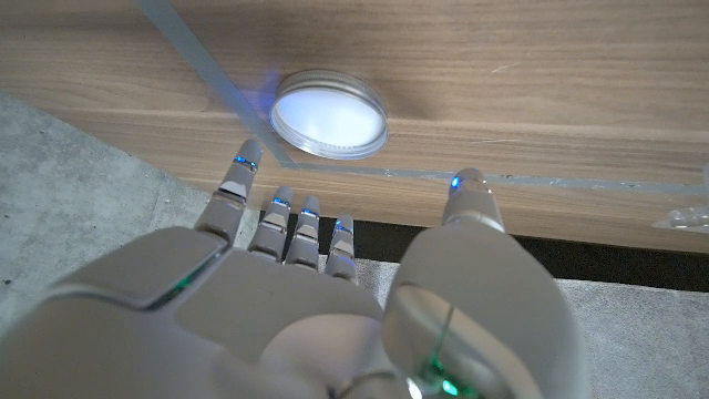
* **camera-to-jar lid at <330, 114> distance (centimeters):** 16.9
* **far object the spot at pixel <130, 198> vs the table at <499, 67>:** spot at pixel <130, 198>
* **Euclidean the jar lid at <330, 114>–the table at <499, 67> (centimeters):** 10.0
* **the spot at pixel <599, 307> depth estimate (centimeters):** 37.3
